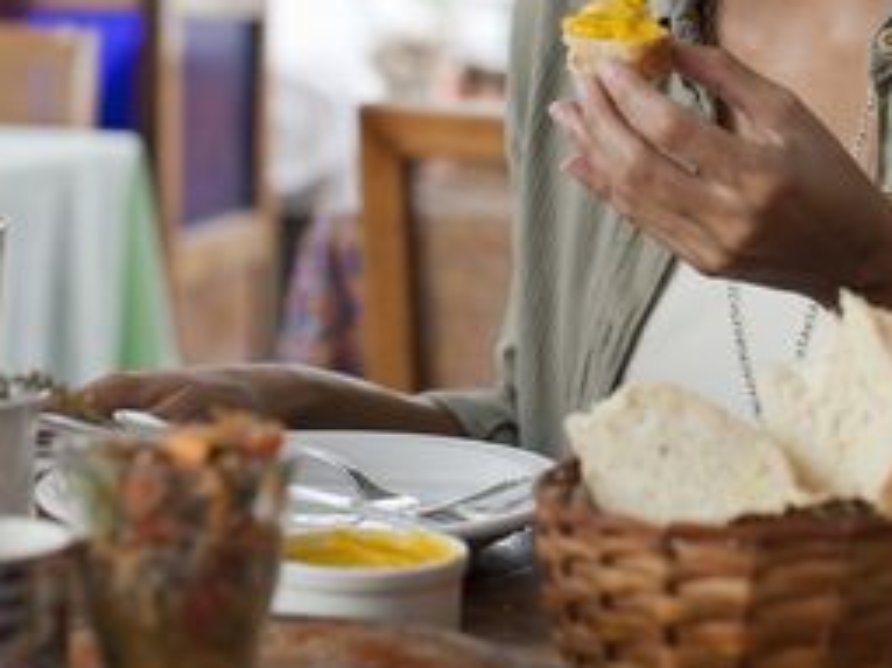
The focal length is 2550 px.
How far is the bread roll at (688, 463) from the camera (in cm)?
90.4
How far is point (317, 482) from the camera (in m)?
1.243
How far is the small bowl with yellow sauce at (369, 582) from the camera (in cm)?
99.3
